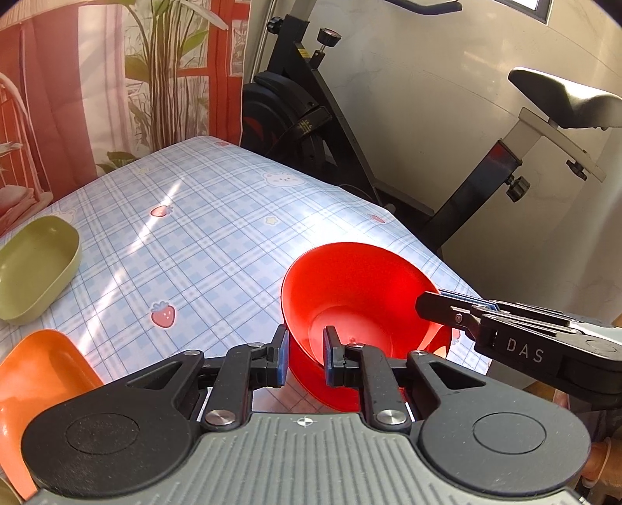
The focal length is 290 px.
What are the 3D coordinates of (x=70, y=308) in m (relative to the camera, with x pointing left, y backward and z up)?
(0.250, -0.231, -0.049)

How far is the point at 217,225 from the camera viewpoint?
34.3 centimetres

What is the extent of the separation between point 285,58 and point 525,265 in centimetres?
92.3

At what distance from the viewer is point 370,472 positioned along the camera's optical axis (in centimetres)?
4.2

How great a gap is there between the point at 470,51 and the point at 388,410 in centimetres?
90.0

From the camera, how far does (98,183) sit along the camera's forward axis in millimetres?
382

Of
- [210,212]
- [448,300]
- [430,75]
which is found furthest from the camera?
[430,75]

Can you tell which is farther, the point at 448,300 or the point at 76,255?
the point at 76,255

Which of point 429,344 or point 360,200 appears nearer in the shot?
point 429,344

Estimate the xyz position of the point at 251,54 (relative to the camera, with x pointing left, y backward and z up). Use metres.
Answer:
(0.205, -0.873, 0.780)

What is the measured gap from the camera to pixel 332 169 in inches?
28.97

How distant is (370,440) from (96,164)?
2.168 ft

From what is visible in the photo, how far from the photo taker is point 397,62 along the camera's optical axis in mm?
703

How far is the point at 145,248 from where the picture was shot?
301 mm

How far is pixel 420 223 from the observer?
64.5 cm

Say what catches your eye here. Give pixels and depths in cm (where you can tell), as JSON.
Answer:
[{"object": "orange dish", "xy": [34, 385]}, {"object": "red bowl", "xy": [349, 295], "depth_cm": 22.1}, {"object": "green oval dish", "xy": [34, 268]}, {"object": "exercise bike", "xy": [311, 116], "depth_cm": 66.2}, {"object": "checked tablecloth", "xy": [203, 216], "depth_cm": 35.0}]

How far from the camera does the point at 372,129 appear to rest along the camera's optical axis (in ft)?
2.91

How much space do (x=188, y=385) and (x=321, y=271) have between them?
14.3cm
